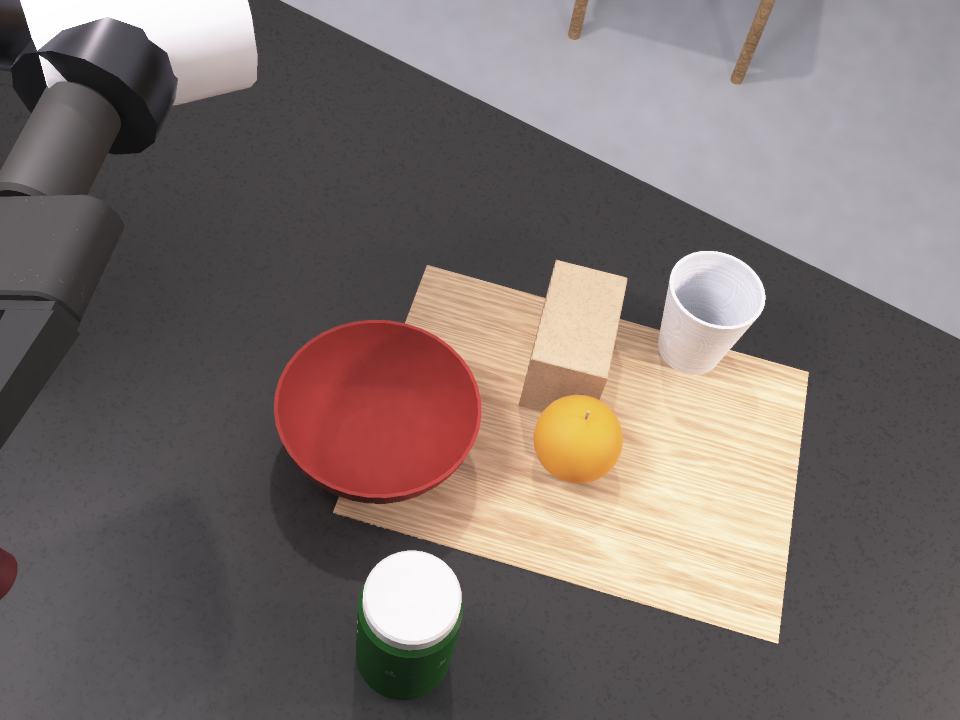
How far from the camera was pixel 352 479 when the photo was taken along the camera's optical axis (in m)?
0.892

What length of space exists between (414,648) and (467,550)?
0.168 metres

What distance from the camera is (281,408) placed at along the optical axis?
870mm

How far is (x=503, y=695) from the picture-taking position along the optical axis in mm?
817

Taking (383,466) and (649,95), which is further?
(649,95)

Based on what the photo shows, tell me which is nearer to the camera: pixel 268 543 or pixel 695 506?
pixel 268 543

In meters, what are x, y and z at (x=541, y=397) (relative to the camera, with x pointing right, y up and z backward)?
(0.052, -0.032, -0.935)

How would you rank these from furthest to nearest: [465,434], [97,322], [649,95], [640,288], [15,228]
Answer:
[649,95] > [640,288] > [97,322] > [465,434] > [15,228]

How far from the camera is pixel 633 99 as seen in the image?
2.408 m

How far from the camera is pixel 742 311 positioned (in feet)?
3.177

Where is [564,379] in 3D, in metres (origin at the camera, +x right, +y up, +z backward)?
(0.069, -0.016, -0.905)

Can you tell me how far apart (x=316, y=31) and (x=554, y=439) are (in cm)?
57.3

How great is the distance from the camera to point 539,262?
3.436 ft

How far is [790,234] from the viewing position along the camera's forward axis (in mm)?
2241

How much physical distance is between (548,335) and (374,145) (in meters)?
0.323

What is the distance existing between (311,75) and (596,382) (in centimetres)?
48.7

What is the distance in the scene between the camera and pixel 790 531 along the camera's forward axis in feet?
3.010
